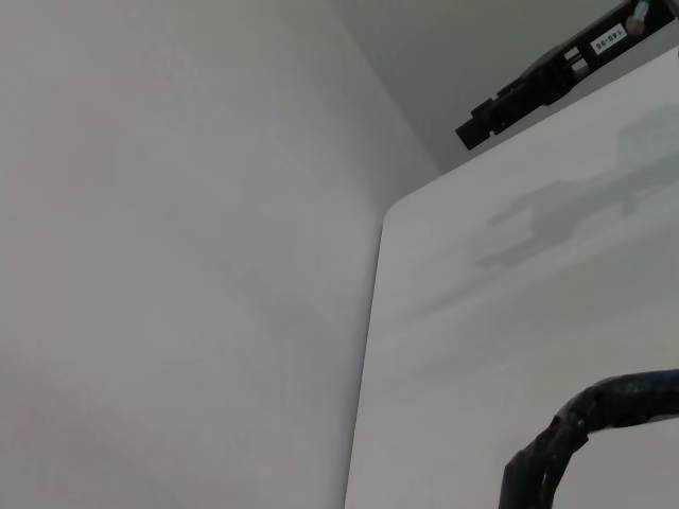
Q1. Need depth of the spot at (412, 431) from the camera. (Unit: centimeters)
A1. I'd say 50.7 centimeters.

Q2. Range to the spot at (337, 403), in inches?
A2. I'd estimate 22.4 inches.

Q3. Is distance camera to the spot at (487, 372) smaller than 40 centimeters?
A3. no

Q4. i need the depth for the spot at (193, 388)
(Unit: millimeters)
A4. Close to 422 millimeters.

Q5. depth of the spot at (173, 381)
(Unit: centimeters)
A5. About 40.9 centimeters from the camera.

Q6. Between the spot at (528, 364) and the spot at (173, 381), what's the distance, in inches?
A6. 10.0 inches or so.

